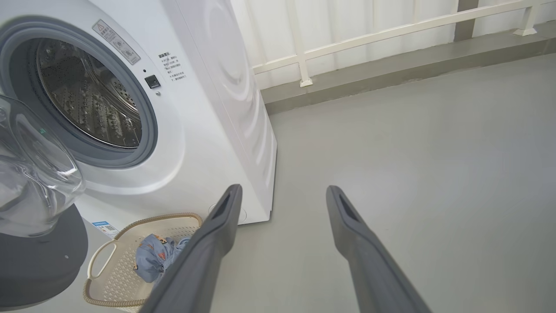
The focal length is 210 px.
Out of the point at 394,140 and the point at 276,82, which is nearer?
the point at 394,140

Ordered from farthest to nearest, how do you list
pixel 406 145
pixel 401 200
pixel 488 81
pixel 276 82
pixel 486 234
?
pixel 276 82, pixel 488 81, pixel 406 145, pixel 401 200, pixel 486 234

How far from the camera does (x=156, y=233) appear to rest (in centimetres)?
60.0

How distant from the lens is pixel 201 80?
0.38 metres

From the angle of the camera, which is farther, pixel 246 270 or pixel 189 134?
pixel 246 270

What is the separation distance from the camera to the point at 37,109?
0.46 meters

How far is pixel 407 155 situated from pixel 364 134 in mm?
182

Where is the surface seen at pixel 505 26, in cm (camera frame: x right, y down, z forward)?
(109.1, -61.7, 96.8)

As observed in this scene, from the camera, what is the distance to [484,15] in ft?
2.93

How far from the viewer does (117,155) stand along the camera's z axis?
52.5 cm

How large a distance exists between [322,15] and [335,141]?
629 mm

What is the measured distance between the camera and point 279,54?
1.12 metres

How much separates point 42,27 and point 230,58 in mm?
335

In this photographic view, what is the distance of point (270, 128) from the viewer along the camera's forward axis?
2.724 feet

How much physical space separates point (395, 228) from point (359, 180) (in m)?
0.18

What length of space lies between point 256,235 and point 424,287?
0.39 metres

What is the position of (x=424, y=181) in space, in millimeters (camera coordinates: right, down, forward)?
(393, 72, 575)

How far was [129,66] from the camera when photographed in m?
0.37

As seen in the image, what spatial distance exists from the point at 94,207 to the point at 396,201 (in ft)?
2.71

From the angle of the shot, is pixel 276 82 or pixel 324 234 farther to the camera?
pixel 276 82

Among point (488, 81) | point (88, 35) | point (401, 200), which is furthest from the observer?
point (488, 81)

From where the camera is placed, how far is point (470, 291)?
36.9cm

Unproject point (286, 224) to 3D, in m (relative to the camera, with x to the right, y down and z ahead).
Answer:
(0.025, 0.191, 0.602)
